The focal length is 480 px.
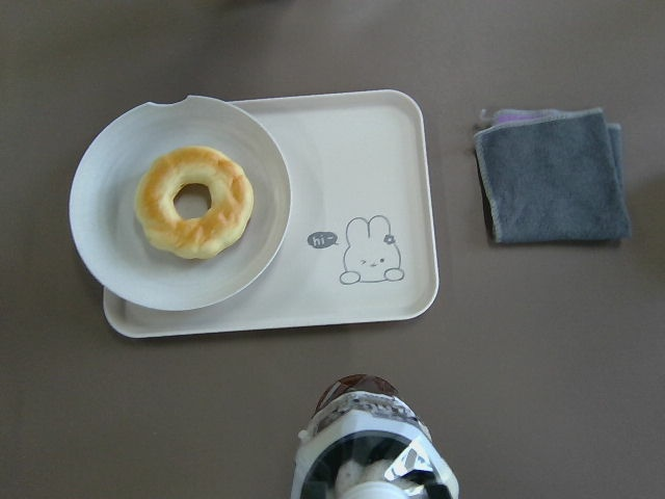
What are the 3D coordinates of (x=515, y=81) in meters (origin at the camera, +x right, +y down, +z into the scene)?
(0.182, -0.166, 0.479)

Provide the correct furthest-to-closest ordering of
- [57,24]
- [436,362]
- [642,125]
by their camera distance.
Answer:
[57,24]
[642,125]
[436,362]

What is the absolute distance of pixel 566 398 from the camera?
424 millimetres

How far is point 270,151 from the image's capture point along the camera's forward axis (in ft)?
1.482

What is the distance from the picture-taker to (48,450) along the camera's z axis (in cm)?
43.1

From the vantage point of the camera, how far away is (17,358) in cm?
44.7

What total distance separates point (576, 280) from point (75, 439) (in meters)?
0.478

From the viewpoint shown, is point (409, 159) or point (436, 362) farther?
point (409, 159)

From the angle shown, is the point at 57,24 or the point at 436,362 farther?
the point at 57,24

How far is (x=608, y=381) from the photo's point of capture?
1.397ft

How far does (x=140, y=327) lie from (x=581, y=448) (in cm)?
40.7

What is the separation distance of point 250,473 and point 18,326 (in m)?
0.258

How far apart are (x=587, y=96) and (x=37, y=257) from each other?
0.560 meters

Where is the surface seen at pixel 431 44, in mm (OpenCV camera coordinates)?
(100, -208, 489)

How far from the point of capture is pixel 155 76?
1.614 ft

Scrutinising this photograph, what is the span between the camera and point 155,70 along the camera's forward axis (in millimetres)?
493

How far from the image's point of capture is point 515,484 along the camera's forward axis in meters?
0.413

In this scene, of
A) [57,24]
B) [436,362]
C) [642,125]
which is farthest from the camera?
[57,24]

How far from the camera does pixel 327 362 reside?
437mm

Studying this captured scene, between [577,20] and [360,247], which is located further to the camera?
[577,20]

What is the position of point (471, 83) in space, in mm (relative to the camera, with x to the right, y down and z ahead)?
(137, -164, 480)

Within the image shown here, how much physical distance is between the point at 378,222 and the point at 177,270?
19.4cm

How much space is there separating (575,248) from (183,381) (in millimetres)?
382
